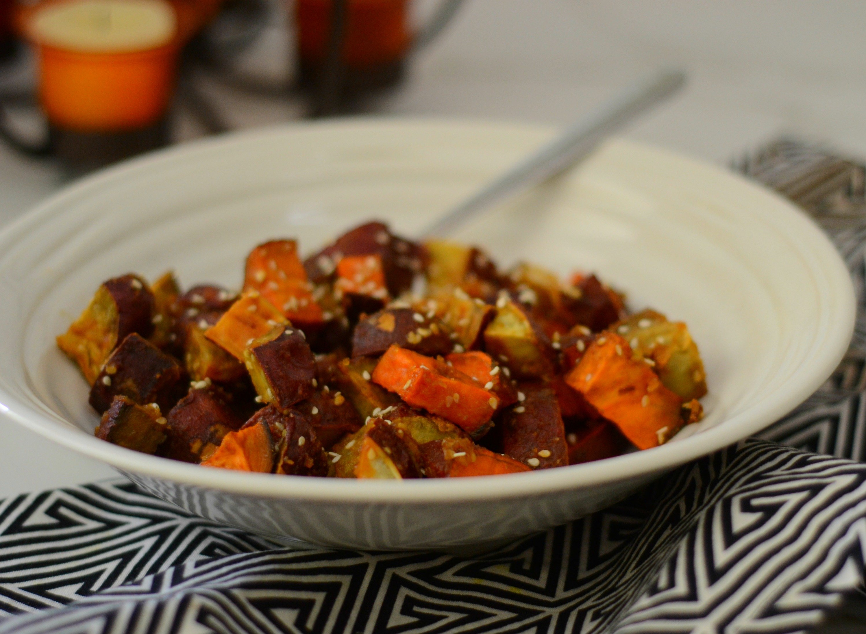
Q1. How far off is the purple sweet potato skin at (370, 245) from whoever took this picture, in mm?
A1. About 425 millimetres.

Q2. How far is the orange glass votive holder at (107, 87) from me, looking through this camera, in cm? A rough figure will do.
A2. Maybe 53 centimetres.

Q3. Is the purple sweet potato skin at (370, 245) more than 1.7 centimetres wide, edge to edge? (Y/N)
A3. Y

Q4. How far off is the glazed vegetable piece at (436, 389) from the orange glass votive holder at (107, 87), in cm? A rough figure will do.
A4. Close to 25 centimetres.

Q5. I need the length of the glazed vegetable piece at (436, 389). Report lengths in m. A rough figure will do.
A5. That's around 0.03 metres.

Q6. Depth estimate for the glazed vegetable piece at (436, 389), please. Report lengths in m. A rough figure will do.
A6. Estimated at 0.35 metres.

